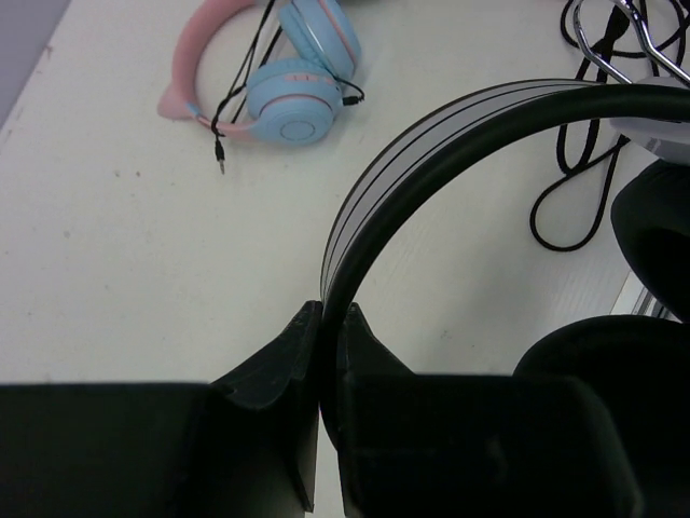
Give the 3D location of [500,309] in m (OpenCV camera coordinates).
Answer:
(0.137, 0.040, 0.377)

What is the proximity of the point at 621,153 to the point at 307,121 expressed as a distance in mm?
284

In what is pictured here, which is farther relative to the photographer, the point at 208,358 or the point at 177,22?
the point at 177,22

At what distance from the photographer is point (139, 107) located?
18.77 inches

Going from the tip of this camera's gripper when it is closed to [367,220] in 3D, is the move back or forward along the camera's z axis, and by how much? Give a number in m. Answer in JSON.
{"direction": "back", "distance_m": 0.039}

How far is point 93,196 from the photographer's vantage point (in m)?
0.472

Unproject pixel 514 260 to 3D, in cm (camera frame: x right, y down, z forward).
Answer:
(15.1, -0.4, 38.0)

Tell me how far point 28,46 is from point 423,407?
0.662m

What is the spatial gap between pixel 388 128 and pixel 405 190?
0.336 metres

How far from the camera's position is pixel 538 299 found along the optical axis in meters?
0.372

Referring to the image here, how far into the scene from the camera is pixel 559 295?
0.369 m

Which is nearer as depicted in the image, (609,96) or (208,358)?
(609,96)

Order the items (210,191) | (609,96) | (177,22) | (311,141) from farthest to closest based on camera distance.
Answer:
1. (177,22)
2. (210,191)
3. (311,141)
4. (609,96)

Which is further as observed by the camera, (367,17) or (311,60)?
(367,17)

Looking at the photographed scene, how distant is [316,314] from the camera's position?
0.132 meters

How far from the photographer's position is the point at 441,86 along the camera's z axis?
1.358 feet

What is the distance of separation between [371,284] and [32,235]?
1.303 feet

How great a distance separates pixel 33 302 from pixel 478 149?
0.537 meters

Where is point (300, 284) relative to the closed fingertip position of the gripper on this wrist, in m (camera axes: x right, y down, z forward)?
(-0.041, 0.003, 0.265)

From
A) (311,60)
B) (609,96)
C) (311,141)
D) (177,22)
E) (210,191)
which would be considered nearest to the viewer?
(609,96)

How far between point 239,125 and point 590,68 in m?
0.333

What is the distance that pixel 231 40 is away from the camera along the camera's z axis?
464mm

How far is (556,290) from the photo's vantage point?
1.215ft

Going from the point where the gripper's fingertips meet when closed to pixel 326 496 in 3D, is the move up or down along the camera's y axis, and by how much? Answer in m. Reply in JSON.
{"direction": "down", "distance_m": 0.196}

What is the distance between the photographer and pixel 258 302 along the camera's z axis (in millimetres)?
420

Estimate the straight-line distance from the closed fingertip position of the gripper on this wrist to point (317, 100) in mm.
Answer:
275

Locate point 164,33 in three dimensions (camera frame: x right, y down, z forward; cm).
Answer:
(-21.3, -26.7, 48.4)
